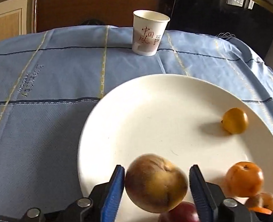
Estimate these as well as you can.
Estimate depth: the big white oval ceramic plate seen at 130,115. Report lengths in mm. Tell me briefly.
213 millimetres, roughly.
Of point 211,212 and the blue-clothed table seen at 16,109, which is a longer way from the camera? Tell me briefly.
The more distant is the blue-clothed table seen at 16,109.
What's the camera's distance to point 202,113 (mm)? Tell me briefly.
Roughly 247 millimetres from the viewpoint.
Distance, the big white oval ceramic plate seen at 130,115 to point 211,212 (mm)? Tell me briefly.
Just about 158 millimetres.
